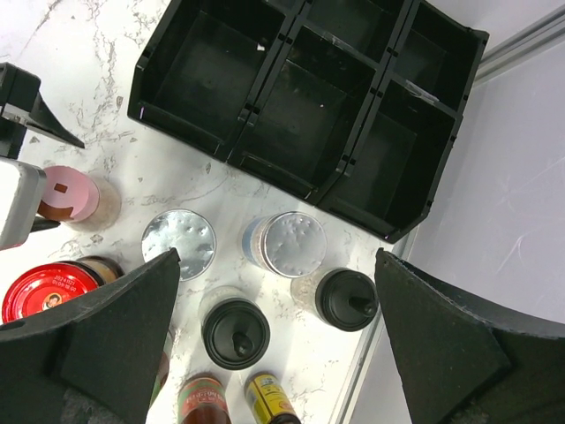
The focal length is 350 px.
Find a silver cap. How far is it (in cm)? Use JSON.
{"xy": [181, 229], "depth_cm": 27.0}
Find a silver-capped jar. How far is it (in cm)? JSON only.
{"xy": [285, 245], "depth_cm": 29.1}
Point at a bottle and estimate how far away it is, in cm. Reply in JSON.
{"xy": [203, 405], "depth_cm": 32.9}
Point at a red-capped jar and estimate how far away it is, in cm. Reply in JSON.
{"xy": [48, 286], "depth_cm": 25.5}
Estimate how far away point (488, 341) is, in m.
0.069
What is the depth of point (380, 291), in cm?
14.4
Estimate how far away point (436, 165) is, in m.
0.427
